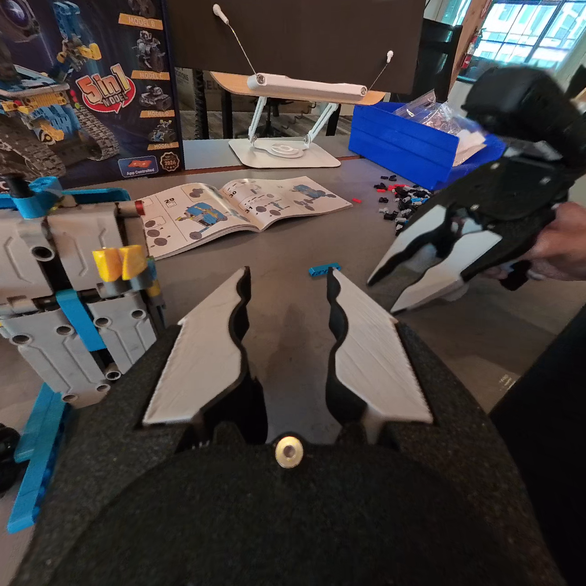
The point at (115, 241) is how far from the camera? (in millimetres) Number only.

115

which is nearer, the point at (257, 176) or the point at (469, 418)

point at (469, 418)

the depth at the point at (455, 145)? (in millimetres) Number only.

443

